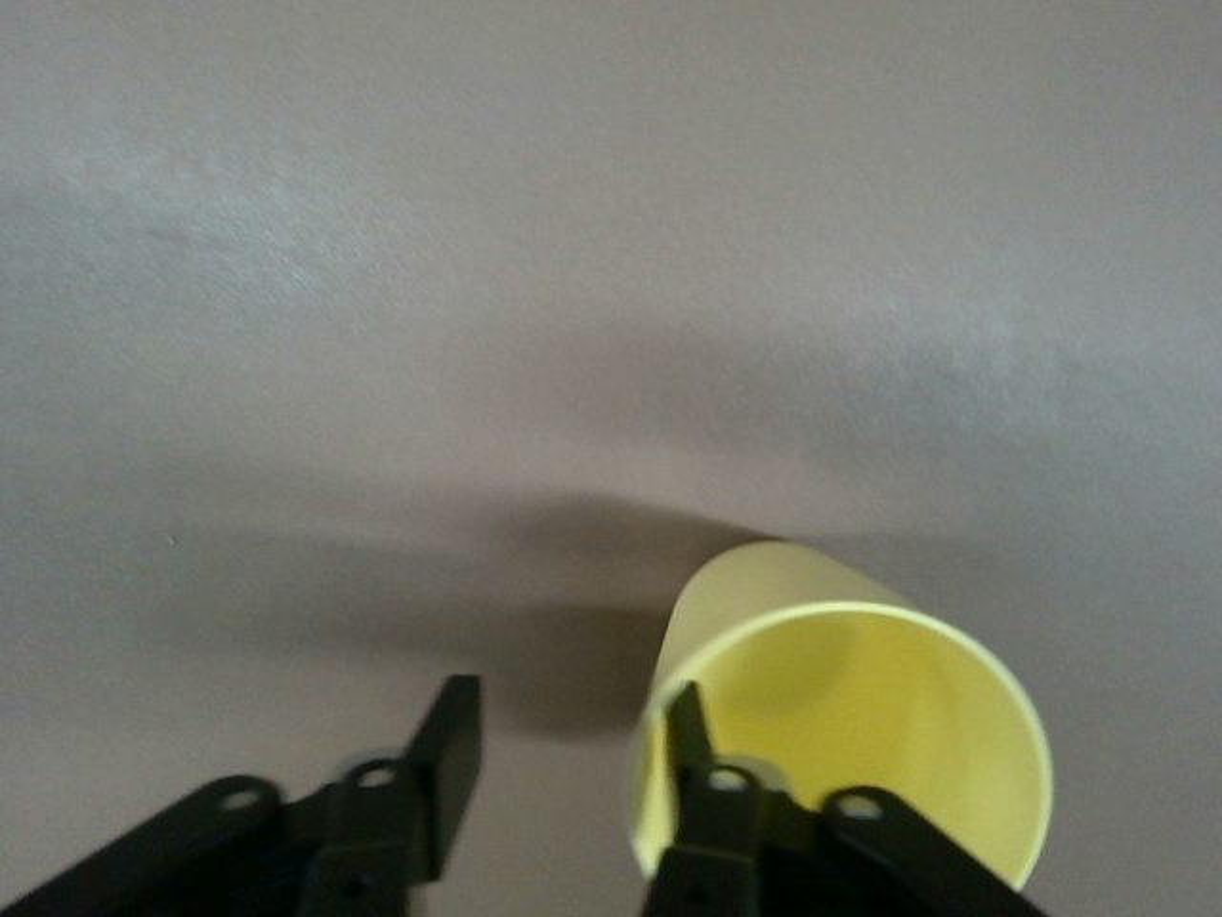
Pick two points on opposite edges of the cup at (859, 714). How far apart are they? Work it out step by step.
Physical size ≈ 7.8 cm
Opposite edges: (643, 706), (1038, 721)
Apparent size = sqrt((1038 - 643)^2 + (721 - 706)^2) = 395 px
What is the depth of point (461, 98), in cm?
18.1
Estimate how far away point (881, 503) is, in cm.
20.7
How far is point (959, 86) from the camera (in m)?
0.189
